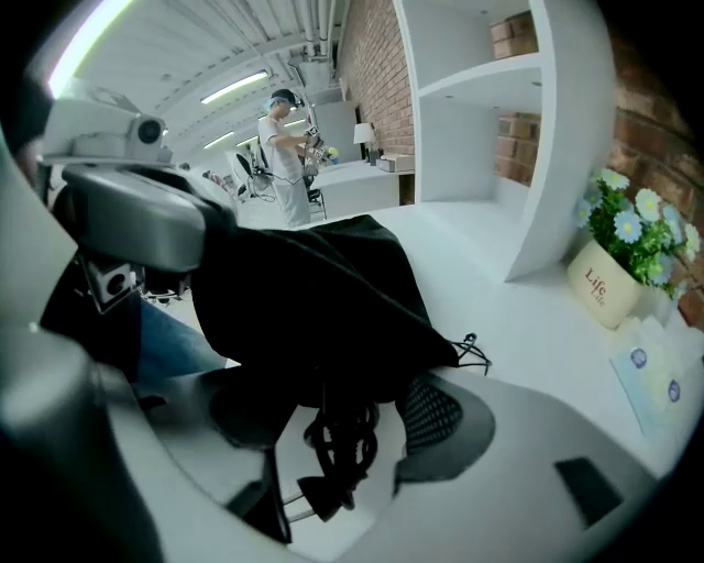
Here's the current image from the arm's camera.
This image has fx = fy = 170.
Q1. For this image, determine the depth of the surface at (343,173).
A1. 105.8 cm.

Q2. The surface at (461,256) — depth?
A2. 22.7 cm.

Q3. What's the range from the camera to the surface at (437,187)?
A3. 34.2 cm.

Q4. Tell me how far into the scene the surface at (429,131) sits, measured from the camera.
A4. 25.8 cm.

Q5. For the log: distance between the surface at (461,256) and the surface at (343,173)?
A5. 111.1 cm.

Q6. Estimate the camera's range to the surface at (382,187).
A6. 89.9 cm.

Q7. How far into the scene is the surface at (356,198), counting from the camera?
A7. 93.6 cm.

